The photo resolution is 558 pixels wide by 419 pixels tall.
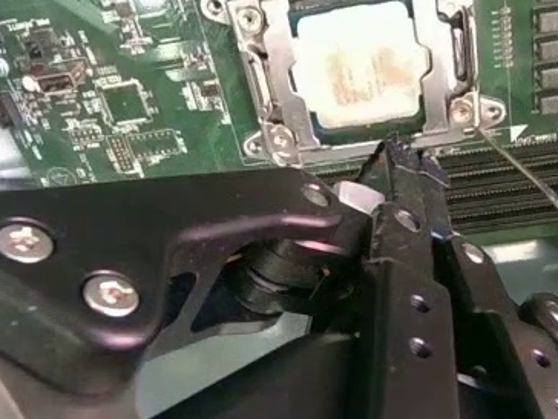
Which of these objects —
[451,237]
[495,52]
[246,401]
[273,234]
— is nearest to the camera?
[246,401]

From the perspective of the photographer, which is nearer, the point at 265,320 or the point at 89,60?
the point at 265,320

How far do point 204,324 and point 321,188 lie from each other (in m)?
0.03

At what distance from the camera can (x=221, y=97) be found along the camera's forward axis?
23.7 centimetres

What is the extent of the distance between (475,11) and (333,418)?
174 millimetres

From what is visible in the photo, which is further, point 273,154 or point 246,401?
point 273,154

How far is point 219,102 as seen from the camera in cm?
23.8

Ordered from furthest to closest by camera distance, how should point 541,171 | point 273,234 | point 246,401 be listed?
1. point 541,171
2. point 273,234
3. point 246,401

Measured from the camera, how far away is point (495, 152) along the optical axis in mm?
232

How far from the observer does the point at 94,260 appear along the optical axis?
0.08 metres

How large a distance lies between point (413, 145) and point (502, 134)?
3.5 cm

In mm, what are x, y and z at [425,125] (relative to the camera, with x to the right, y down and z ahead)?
(55, -32, 223)

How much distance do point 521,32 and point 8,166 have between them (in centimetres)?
22.3

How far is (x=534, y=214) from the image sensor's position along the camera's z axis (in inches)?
9.63

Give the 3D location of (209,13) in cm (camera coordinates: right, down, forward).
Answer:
(-2.4, -6.9, 21.9)

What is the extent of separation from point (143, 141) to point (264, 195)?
0.16 m

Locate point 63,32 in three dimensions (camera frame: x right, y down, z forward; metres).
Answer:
(-0.077, -0.064, 0.231)

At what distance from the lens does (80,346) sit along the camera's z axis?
0.07 metres

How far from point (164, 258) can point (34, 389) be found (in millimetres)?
21

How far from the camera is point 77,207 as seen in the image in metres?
0.08

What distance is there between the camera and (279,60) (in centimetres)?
21.8

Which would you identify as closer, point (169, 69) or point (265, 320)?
point (265, 320)

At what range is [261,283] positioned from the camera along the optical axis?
0.351 feet
